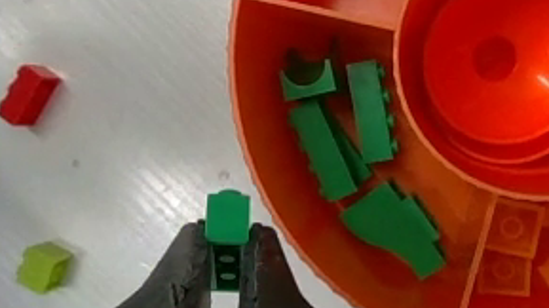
In the real world, how wide is the small dark green plastic brick at pixel (390,221)?
0.018 meters

Report the longest visible dimension of the small dark green plastic brick at pixel (390,221).
A: 0.031 meters B: 0.015 meters
A: 0.031 meters

what depth is the small dark green plastic brick at pixel (390,221) at
A: 0.233 meters B: 0.127 meters C: 0.428 meters D: 0.069 meters
A: 0.233 meters

